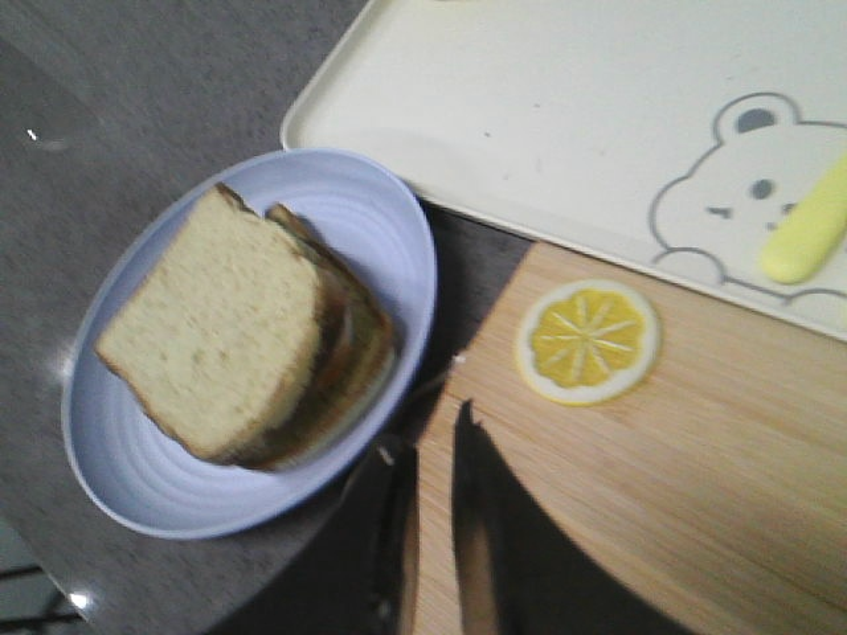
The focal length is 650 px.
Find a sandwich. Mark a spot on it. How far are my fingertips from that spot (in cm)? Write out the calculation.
Where the fingertips would meet: at (435, 481), depth ≈ 11.7 cm
Sandwich: at (252, 344), depth ≈ 29.0 cm
Ahead = object depth − fingertip depth = 29.0 − 11.7 = 17.3 cm
Right of the fingertips ≈ -7.7 cm
Down from the fingertips ≈ -1.3 cm
Distance = √(ahead² + right² + down²) = √(17.3² + (-7.7)² + (-1.3)²) = 19.0 cm
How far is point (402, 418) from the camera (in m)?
0.310
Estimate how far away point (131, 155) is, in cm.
50.9
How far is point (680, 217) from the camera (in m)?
0.301
